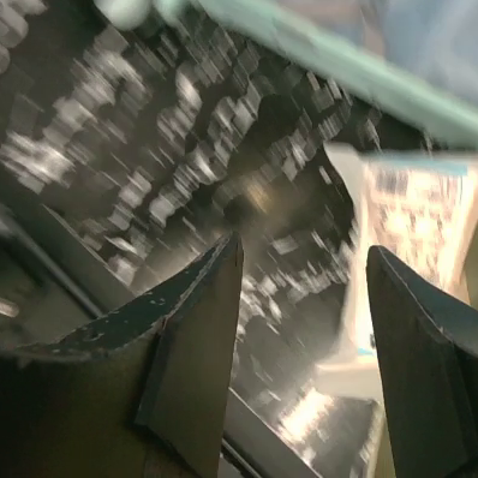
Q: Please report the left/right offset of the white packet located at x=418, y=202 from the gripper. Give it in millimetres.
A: 66 right
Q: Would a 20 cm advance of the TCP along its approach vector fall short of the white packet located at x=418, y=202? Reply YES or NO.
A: NO
